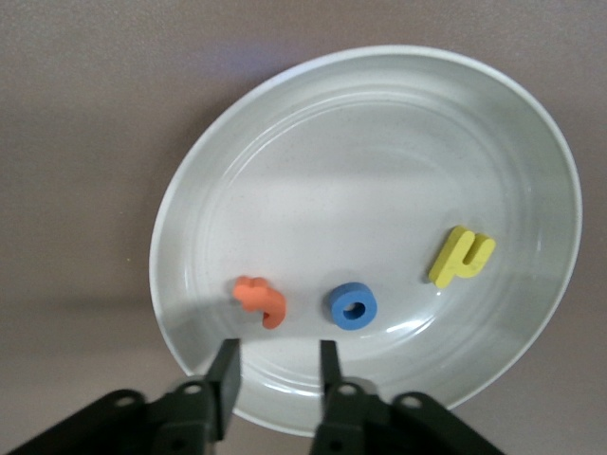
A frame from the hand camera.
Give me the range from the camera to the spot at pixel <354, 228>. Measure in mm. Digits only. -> 180
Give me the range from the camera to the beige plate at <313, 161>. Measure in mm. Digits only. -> 164
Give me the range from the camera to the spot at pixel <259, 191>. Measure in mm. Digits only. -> 166
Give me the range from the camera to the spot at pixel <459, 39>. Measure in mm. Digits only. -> 156
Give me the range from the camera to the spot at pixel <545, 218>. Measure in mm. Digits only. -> 177
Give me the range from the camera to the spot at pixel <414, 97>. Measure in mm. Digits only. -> 154
